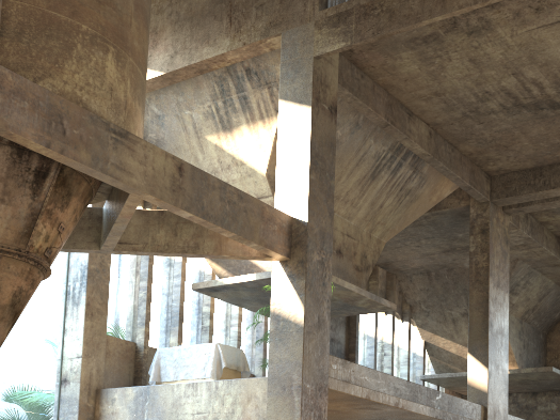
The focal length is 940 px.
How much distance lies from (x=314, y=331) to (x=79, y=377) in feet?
15.3

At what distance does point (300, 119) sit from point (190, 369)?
4552 millimetres

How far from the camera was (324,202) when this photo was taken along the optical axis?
14.6 m

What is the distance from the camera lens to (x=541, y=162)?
20211mm

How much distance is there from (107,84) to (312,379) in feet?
16.7

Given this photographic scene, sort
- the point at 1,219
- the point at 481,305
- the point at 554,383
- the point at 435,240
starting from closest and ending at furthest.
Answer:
the point at 1,219
the point at 481,305
the point at 435,240
the point at 554,383

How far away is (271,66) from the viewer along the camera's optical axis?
16.2 m

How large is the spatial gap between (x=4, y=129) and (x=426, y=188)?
466 inches

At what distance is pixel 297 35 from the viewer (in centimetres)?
1531

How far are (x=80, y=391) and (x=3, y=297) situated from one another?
4999 mm

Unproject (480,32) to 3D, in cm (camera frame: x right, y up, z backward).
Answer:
(301, 260, -1547)

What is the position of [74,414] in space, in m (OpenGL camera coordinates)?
(-3.56, -3.47, -15.78)

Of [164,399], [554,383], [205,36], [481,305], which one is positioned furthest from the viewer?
[554,383]

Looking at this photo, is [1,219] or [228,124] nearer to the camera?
[1,219]

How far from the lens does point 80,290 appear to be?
16.5 meters

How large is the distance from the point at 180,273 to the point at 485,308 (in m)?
6.47

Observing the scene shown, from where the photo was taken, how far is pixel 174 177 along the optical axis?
12.1 metres

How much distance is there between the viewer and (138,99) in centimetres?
1228

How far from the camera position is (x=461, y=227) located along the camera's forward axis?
22.4 meters

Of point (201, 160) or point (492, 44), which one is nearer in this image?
point (492, 44)

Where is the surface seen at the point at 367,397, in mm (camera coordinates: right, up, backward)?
(1417, -2946, -14904)

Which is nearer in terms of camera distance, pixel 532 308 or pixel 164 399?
pixel 164 399

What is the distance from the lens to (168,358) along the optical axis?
16294 millimetres
